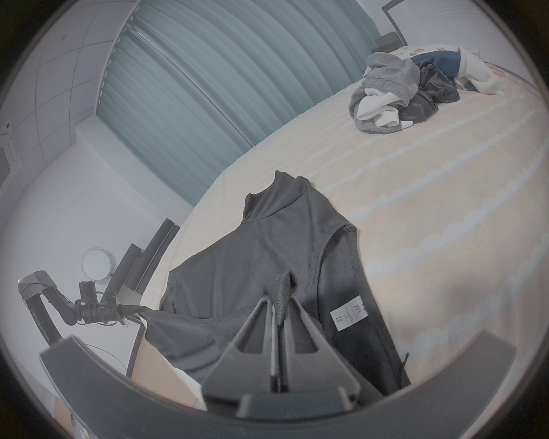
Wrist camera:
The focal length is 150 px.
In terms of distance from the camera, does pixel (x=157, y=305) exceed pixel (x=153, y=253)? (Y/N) N
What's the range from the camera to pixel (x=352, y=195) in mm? 199 mm
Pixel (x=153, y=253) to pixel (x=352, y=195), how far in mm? 2463 mm
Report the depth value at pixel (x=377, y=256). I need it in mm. 129 mm
